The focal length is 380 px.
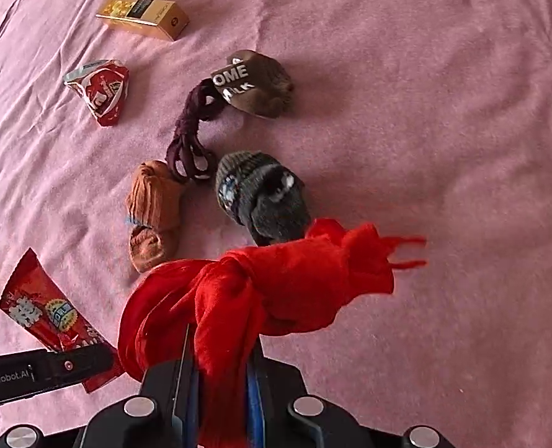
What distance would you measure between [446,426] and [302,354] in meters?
0.117

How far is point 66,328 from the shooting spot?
19.7 centimetres

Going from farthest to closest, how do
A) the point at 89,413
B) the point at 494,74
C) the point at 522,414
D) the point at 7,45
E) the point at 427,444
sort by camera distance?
the point at 7,45
the point at 89,413
the point at 494,74
the point at 522,414
the point at 427,444

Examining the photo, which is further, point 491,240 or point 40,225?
point 40,225

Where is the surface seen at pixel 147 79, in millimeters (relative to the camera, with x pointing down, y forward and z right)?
(-161, 379, -136)

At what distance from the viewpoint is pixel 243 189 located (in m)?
0.253

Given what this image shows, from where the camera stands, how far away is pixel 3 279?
0.375 metres

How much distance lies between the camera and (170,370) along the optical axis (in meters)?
0.092

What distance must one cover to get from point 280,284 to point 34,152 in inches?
17.37

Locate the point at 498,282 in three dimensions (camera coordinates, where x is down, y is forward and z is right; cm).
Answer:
(3.8, 23.1, 15.8)

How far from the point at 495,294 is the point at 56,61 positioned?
0.594 m

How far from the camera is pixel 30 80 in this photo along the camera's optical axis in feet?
1.535

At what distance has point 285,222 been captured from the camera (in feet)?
0.797

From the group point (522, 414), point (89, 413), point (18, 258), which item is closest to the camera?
point (522, 414)

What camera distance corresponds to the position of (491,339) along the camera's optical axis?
0.223m

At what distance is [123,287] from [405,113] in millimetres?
282

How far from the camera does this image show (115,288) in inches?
12.55

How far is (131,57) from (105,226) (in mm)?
211

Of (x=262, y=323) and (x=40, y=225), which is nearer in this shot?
(x=262, y=323)

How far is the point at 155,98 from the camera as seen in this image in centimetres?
36.7

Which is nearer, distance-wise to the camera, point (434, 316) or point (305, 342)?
point (434, 316)

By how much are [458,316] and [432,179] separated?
0.099m

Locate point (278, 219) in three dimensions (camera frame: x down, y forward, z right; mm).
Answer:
(-3, 242, 1)
